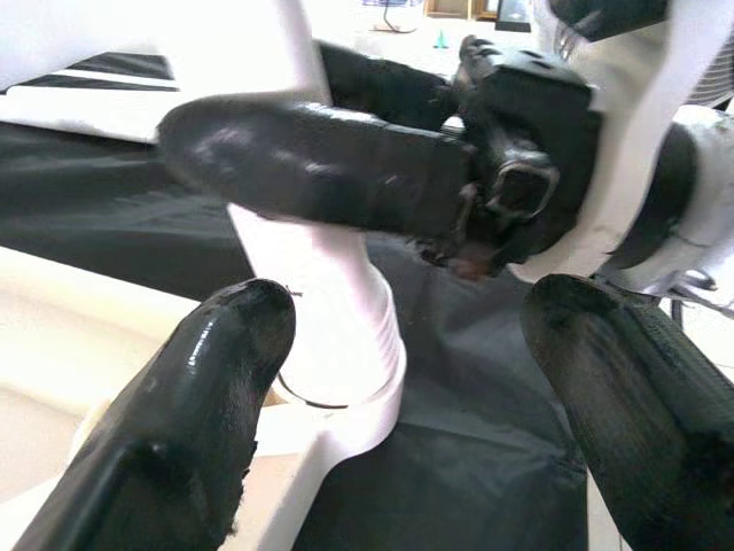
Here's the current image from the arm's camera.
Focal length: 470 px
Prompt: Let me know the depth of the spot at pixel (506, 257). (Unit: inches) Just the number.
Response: 4.3

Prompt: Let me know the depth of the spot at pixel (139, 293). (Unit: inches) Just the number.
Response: 9.1

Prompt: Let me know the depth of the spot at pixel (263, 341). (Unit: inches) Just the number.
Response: 3.3

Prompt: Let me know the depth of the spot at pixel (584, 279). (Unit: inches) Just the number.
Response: 3.5

